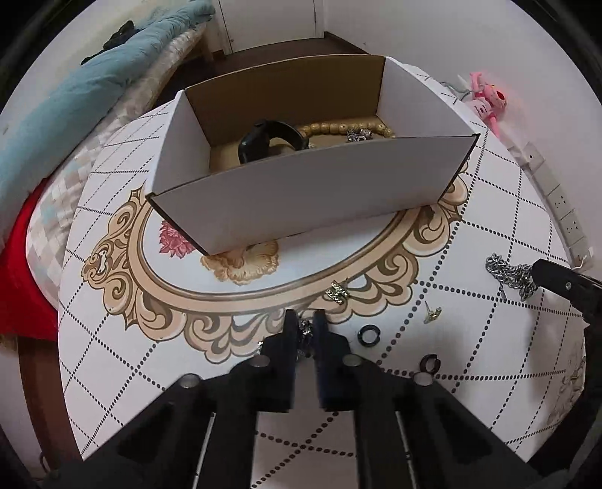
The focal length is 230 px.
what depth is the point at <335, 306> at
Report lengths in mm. 130 mm
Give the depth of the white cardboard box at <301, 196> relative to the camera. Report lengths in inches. 4.5 in
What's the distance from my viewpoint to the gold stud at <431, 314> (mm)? 123 mm
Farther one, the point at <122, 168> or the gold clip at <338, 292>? The point at <122, 168>
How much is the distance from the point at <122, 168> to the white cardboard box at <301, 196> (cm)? 25.0 cm
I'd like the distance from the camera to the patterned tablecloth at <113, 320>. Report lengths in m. 0.133 m
